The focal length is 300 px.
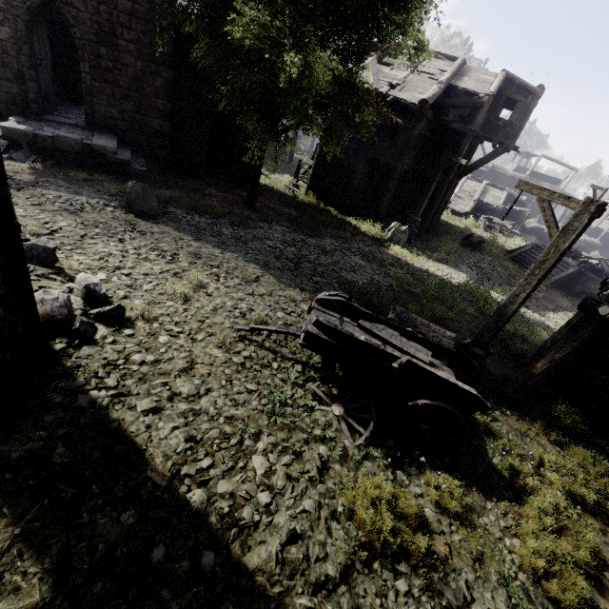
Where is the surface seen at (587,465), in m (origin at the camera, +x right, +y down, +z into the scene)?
(5.56, 3.17, 5.98)

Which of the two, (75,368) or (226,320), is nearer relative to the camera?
(75,368)

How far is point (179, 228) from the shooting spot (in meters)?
9.48

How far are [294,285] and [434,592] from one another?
668 centimetres

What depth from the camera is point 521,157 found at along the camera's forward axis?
172ft

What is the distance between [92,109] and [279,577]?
56.5 ft

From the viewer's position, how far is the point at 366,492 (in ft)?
12.4

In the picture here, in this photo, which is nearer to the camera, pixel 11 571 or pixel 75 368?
pixel 11 571

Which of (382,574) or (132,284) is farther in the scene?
(132,284)

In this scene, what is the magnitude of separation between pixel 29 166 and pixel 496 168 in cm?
5100

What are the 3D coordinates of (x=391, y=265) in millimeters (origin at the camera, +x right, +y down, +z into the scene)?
(3871, -1756, 13539)

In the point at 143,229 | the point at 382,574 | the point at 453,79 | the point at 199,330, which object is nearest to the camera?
the point at 382,574

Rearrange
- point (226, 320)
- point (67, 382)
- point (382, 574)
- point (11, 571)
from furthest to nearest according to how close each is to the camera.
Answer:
point (226, 320)
point (67, 382)
point (382, 574)
point (11, 571)

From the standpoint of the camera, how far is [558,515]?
4.39m

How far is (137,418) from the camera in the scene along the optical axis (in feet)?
12.3

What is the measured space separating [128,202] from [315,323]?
26.7 ft

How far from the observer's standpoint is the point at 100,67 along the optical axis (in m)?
12.3

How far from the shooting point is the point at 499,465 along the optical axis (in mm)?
5195

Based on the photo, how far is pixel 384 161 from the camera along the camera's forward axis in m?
17.4

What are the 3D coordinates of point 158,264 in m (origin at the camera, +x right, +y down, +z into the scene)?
(-3.46, -0.96, 7.22)

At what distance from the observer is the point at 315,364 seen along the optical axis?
578 cm

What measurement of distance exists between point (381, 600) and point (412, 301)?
29.2ft

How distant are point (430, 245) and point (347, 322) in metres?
16.3
